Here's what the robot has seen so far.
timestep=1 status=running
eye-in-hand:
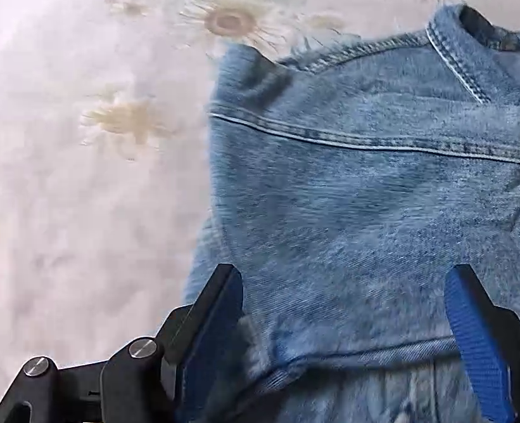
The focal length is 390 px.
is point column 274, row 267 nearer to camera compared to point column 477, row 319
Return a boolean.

False

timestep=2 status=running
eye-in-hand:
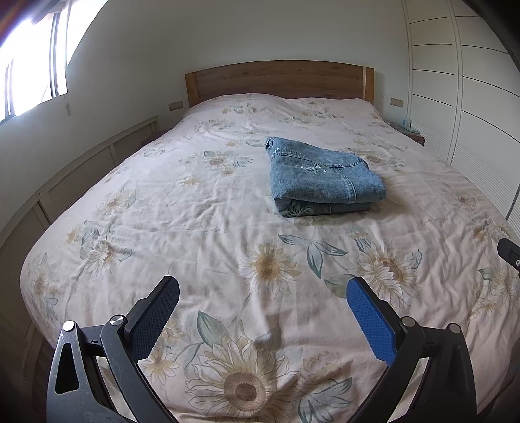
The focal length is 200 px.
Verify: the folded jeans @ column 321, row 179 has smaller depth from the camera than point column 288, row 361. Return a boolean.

False

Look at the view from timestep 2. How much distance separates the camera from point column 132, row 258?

12.8 inches

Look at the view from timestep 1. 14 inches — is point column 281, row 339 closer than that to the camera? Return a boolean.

True

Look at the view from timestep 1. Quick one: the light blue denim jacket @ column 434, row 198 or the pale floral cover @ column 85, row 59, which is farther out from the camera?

The pale floral cover

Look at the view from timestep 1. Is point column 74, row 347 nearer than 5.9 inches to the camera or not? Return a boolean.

False

